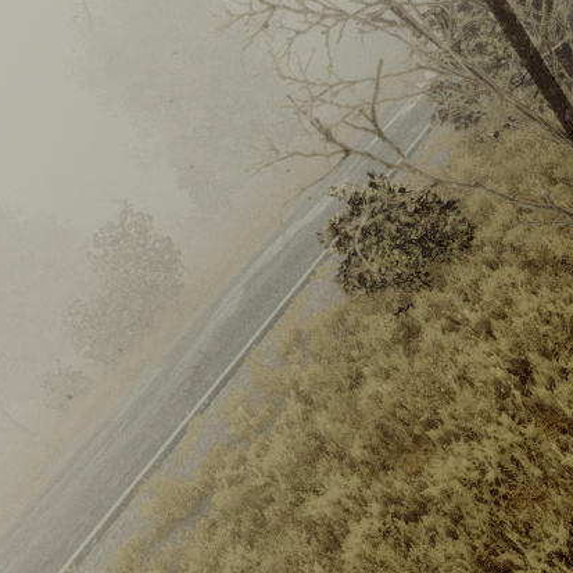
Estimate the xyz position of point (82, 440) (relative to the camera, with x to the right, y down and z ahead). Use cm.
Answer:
(-741, 549, 1651)

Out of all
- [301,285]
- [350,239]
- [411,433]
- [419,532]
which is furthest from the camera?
[301,285]

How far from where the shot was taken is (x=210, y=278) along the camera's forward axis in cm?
2064

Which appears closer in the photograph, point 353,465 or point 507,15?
point 507,15

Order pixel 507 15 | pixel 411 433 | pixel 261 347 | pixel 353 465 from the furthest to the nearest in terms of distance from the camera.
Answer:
pixel 261 347 > pixel 353 465 > pixel 411 433 > pixel 507 15

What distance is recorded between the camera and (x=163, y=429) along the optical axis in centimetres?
1078

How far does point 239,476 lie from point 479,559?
4012 mm

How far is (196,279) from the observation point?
967 inches

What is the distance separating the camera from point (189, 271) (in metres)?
27.2

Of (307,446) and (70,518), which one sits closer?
(307,446)

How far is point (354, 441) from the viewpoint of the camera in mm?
5911

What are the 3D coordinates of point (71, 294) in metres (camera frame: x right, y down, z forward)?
(-14.86, 0.47, 30.36)

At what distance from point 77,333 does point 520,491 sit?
21.0 meters

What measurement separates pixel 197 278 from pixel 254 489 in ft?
58.4

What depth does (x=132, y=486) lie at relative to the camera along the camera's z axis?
9745 mm

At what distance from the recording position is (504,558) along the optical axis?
11.6 ft

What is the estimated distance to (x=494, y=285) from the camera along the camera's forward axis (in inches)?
222

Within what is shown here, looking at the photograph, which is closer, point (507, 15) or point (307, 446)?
point (507, 15)

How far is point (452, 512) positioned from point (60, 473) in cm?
1403

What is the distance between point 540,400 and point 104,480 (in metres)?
10.0

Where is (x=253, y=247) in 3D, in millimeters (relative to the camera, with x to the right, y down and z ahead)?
(-1565, -1863, 20331)

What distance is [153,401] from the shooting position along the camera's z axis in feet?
41.9

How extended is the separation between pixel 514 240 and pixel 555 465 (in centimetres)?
348
